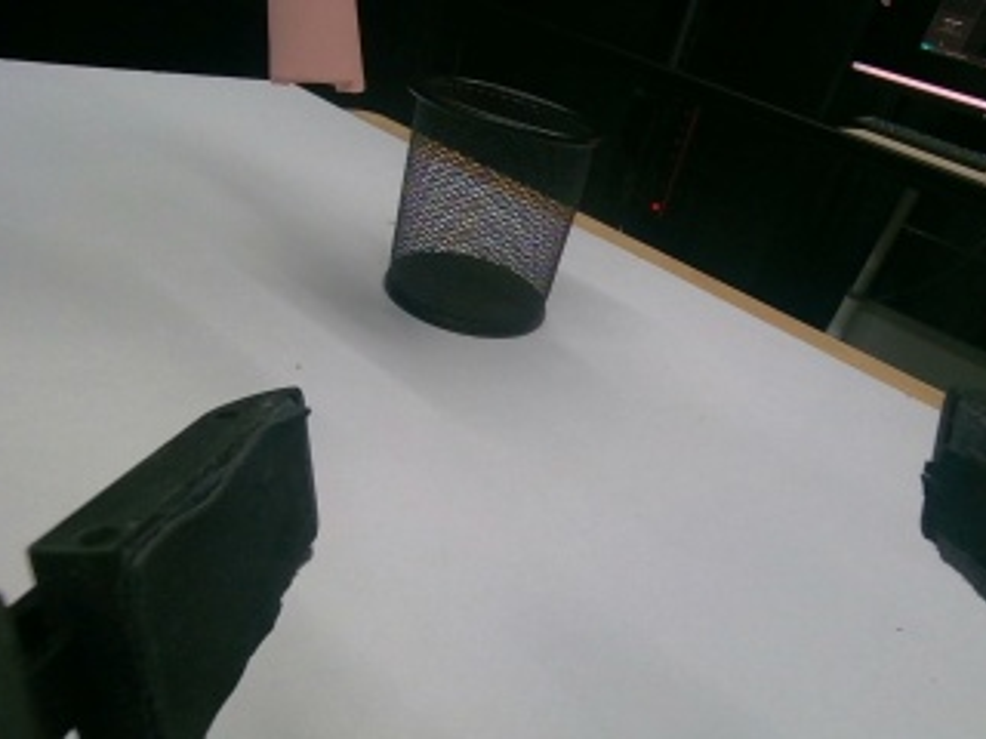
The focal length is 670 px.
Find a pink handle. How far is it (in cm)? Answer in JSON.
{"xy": [315, 41], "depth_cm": 21.7}
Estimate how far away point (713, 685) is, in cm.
18.2
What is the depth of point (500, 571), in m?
0.195
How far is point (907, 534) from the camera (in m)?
0.273
